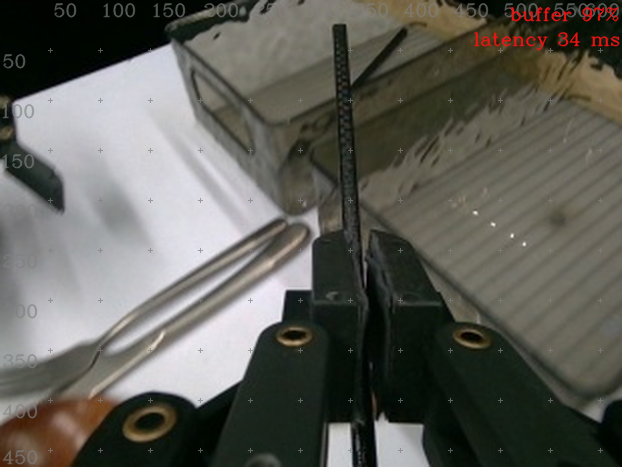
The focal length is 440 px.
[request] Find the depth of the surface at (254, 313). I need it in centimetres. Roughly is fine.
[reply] Approximately 25 cm.
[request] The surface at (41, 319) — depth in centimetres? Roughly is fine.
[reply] Approximately 26 cm.
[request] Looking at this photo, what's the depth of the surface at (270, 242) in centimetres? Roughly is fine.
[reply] Approximately 27 cm.
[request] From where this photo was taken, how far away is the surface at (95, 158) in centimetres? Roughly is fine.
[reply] Approximately 35 cm.
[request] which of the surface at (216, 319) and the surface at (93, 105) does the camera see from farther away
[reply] The surface at (93, 105).
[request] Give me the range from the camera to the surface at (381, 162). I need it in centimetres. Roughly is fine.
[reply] Approximately 25 cm.
